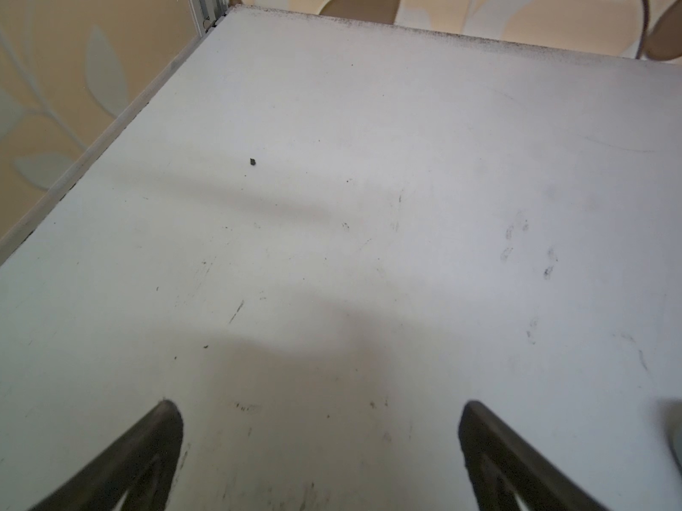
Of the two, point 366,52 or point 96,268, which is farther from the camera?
point 366,52

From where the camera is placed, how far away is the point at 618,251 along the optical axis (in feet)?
0.628

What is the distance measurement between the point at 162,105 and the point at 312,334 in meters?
0.229

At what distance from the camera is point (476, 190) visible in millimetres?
210

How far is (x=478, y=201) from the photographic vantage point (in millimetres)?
205

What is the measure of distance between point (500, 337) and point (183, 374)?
0.540 ft

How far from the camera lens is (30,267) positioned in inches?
6.13

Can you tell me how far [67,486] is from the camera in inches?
2.21

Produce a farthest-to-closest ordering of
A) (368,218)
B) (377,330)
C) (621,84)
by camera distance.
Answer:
(621,84)
(368,218)
(377,330)

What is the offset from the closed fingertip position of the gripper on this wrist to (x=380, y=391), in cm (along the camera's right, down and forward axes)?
(2.6, 1.0, 4.6)

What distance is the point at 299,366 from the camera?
0.142 meters

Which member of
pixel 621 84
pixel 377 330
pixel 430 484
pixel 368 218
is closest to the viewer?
pixel 430 484

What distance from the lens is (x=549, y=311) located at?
167 mm

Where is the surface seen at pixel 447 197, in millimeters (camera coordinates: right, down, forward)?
(74, -38, 204)

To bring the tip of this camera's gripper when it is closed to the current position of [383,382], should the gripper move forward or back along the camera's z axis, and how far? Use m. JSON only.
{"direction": "forward", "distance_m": 0.048}

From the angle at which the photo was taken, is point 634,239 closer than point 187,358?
No

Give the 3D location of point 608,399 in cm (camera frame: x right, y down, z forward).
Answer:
(12.8, 6.5, 14.6)

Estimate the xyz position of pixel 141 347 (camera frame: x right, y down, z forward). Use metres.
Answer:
(-0.103, 0.044, 0.139)

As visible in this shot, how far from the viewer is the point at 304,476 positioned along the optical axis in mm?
120

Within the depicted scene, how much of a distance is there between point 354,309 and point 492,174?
14.8 cm

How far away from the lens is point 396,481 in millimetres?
122

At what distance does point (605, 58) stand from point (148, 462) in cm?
47.6

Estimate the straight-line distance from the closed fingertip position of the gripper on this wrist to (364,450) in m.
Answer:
0.048

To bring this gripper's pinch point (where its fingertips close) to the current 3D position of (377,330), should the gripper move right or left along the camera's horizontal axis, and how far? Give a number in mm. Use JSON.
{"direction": "right", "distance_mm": 26}

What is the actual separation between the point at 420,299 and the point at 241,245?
11.1cm

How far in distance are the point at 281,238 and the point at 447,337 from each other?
110mm
